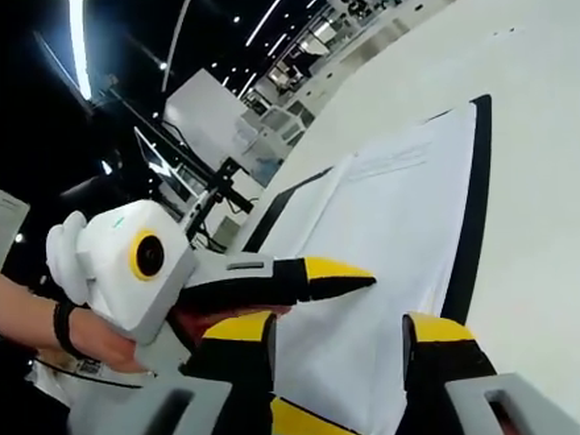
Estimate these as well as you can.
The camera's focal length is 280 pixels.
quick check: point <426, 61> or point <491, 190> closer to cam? That's point <491, 190>.
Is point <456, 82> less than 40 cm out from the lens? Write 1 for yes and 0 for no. 1
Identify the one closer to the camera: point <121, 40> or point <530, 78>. I'd say point <530, 78>.
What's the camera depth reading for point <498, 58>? Close to 21.8 cm.
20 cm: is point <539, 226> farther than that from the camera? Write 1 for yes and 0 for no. 0
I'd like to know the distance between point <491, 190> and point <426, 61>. Best guess: 40.4 cm.
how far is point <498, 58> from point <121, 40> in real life 387.0 cm or so.
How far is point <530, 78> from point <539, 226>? Roughly 16.7 cm.
